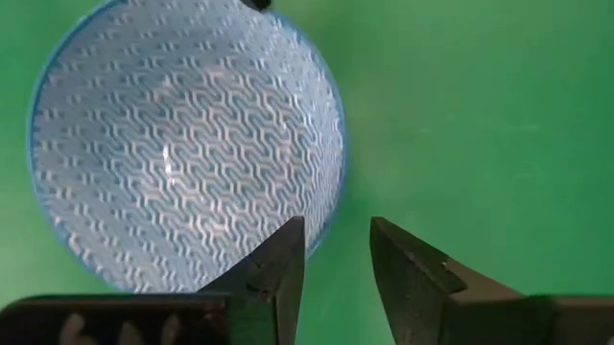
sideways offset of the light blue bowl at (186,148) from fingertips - 8 cm to the left
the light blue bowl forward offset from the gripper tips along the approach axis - 6 cm
